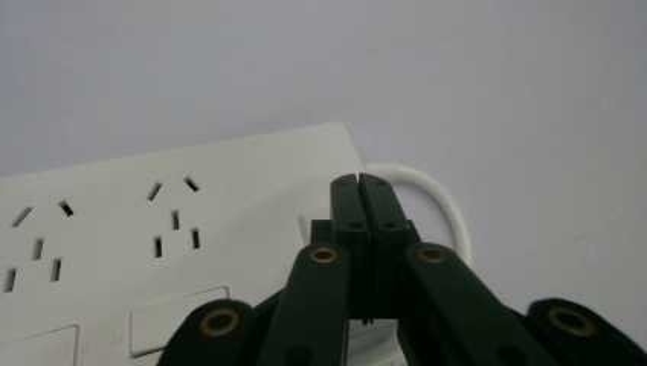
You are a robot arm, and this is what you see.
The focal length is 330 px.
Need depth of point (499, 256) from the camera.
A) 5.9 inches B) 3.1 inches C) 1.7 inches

A

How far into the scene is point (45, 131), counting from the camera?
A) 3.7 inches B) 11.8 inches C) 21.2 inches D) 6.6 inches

D

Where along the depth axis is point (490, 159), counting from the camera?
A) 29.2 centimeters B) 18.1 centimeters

B

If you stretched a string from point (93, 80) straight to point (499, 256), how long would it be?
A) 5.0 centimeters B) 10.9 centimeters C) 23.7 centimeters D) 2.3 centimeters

C

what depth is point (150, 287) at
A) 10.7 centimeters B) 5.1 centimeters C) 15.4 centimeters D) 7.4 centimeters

A

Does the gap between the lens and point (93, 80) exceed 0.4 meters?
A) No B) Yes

A

